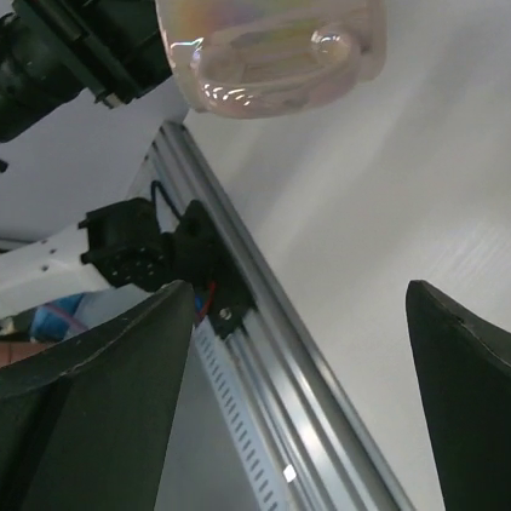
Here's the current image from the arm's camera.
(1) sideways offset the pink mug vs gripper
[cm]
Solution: left 1.4
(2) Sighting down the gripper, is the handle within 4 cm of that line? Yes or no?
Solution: Yes.
